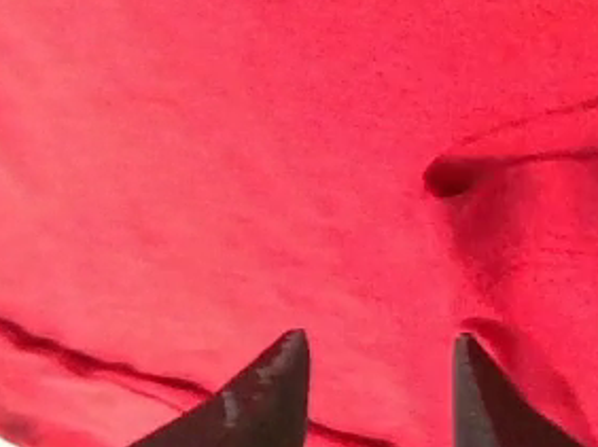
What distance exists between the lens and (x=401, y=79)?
0.583 ft

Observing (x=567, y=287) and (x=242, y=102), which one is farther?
(x=242, y=102)

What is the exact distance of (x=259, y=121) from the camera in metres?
0.216

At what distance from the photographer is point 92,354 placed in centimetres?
36.6

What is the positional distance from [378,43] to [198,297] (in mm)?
133

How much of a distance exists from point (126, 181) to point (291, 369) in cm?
15.2

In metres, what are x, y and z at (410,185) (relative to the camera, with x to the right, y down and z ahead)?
(0.026, -0.009, 0.192)

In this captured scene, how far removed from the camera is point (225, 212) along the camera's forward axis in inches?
9.73

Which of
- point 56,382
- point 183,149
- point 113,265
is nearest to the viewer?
point 183,149

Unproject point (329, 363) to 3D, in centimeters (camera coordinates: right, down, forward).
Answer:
(1.0, 4.3, 25.5)

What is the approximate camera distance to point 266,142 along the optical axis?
0.717 ft

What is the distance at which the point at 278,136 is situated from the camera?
0.214m

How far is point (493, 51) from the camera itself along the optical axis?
0.524ft

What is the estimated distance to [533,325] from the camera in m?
0.189

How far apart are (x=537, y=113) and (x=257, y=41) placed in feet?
0.238

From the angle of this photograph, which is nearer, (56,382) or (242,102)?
(242,102)

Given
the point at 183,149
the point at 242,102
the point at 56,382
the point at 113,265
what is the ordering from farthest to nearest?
the point at 56,382 → the point at 113,265 → the point at 183,149 → the point at 242,102

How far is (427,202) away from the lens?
19.1 centimetres

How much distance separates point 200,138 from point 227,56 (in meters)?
0.033

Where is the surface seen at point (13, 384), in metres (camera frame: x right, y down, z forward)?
(-0.142, 0.081, 0.437)

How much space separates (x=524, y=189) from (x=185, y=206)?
0.392ft

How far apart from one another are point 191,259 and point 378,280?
7.8 centimetres
